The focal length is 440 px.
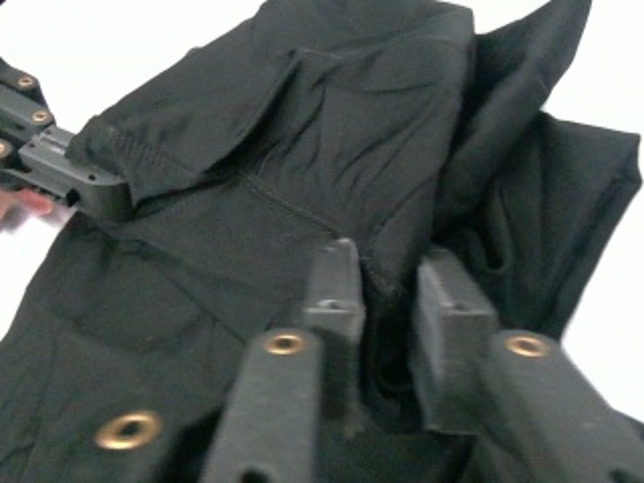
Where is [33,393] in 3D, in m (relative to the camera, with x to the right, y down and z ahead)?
(-0.114, 0.060, 0.174)

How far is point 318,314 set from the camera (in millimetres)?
75

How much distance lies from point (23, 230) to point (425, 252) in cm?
23.7

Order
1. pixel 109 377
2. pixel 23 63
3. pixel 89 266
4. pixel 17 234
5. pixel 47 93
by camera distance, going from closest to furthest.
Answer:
pixel 109 377 → pixel 89 266 → pixel 17 234 → pixel 47 93 → pixel 23 63

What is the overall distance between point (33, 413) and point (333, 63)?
0.174m

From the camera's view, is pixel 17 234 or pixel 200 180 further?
pixel 17 234

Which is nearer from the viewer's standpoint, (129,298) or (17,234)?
(129,298)

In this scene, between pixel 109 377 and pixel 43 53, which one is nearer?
pixel 109 377

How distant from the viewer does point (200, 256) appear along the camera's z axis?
0.166 m

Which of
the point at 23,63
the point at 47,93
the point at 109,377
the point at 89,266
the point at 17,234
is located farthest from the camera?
the point at 23,63

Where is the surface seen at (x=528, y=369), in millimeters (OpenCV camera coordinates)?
(29, 18, 60)

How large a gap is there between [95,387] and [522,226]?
0.158 metres

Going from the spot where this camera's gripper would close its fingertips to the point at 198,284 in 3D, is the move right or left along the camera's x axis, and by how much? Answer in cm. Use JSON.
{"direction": "left", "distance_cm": 5.9}

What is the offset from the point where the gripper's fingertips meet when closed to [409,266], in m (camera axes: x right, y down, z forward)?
(0.007, -0.003, -0.017)

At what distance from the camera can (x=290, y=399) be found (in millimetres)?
55

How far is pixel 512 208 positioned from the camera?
119 mm

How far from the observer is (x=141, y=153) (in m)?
0.169

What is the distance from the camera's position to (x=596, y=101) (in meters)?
0.135

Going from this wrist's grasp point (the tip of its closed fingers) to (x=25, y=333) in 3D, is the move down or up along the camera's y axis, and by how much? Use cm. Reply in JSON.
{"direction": "down", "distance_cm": 3.1}

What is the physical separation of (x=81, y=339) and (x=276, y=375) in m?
0.151

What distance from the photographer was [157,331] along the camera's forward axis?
0.169 meters

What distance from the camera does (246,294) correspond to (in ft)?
0.507

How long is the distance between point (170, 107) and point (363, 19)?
0.085m

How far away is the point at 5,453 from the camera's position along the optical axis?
0.541 ft

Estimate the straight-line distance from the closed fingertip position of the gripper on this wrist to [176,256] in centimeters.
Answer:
9.1

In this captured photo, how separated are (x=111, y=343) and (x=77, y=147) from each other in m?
0.077

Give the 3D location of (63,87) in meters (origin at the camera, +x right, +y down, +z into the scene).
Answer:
(-0.178, -0.106, 0.304)
